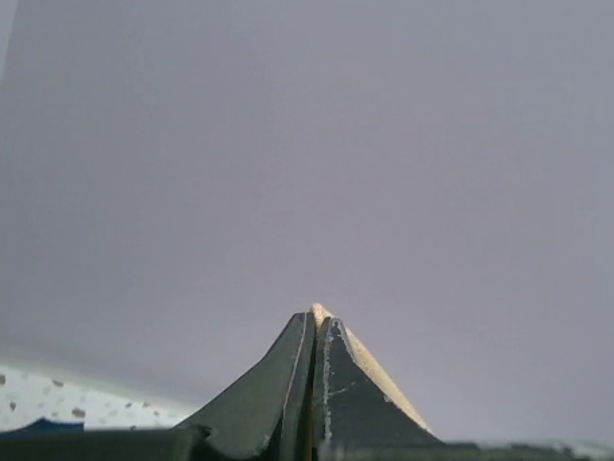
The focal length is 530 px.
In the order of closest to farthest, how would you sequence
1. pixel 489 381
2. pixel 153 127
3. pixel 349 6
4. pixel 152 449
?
1. pixel 152 449
2. pixel 349 6
3. pixel 153 127
4. pixel 489 381

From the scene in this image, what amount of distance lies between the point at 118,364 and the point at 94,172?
0.324 meters

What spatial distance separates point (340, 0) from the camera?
1.843 ft

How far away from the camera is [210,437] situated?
0.068 meters

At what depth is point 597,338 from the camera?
0.839 meters

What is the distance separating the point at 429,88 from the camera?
613 millimetres

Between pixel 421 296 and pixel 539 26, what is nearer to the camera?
pixel 539 26

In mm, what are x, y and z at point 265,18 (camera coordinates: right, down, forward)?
(-44, -229, 570)

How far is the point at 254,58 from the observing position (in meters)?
0.592

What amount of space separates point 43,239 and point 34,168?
10.2 centimetres

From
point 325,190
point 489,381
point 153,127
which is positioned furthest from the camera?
point 489,381

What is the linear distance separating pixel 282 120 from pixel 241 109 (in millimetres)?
50

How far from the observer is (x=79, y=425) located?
0.742m

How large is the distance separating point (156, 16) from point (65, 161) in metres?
0.211

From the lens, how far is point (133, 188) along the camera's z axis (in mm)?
671

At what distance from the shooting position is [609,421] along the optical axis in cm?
95.4

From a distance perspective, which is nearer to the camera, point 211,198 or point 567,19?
point 567,19

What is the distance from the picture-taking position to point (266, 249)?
0.723 m

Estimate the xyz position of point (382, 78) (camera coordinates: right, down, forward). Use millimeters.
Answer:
(88, -177, 607)

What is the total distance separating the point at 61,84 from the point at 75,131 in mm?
55

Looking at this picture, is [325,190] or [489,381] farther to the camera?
[489,381]

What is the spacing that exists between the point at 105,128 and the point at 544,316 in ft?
2.264

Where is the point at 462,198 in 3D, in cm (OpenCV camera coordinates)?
(21.0, -4.3, 69.2)
